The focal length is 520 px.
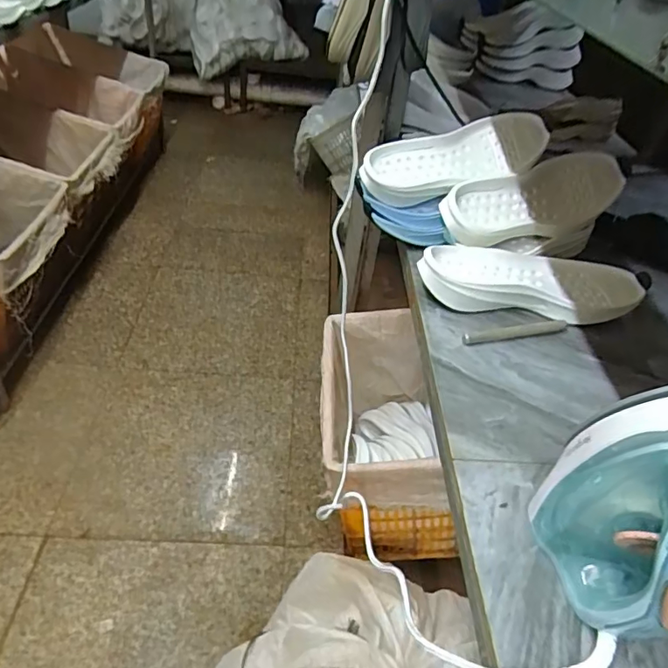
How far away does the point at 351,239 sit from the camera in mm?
1329

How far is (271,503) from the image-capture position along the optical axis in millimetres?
1478

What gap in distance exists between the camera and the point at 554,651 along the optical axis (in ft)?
1.239

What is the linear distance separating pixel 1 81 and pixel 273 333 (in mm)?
1614

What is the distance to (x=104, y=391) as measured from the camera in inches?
68.24

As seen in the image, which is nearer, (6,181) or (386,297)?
(6,181)

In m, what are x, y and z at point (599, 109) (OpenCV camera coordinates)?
(0.571, -0.482, 1.114)

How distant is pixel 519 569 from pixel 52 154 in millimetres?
2284

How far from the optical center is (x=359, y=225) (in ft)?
4.271

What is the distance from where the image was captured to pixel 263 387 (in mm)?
1810

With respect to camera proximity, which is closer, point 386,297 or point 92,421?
point 92,421

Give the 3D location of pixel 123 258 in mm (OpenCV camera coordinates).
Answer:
(-944, -339, 2326)

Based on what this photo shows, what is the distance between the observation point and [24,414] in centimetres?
163.7

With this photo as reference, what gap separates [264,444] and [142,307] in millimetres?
822

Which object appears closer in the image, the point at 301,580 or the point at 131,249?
the point at 301,580

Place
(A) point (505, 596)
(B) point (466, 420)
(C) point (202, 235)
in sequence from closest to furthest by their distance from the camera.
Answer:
(A) point (505, 596), (B) point (466, 420), (C) point (202, 235)

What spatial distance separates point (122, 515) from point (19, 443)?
444 mm

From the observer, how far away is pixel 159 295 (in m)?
2.140

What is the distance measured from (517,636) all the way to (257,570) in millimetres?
1075

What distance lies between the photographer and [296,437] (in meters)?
1.663

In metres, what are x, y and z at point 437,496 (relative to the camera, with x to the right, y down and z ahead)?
(0.209, 0.326, 1.043)

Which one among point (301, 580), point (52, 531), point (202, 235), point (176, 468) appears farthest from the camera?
point (202, 235)

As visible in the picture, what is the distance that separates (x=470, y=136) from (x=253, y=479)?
112.8cm
